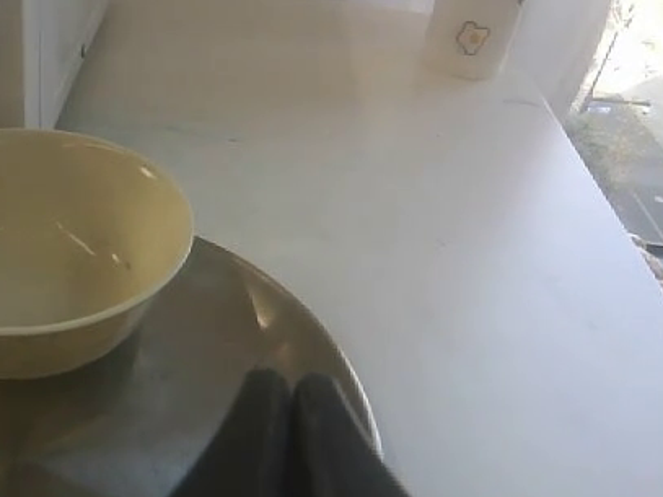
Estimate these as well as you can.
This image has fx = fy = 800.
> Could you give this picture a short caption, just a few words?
Bowl on a round metal tray
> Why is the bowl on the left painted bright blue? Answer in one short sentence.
The bowl isn't blue; it's a pale yellow.
> Please determine whether the bowl at pixel (17, 246) is closer to the camera than the point at (209, 31).
Yes
> camera to the point at (406, 191) distance pls
About 47.6 cm
> Can you tell how far the point at (88, 194) is from the camera?
About 34.9 cm
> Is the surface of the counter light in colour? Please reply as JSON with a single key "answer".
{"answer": "yes"}
> depth of the point at (10, 266)
About 34.0 cm
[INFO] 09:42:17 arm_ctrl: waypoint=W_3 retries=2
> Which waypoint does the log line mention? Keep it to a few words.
Waypoint W_3
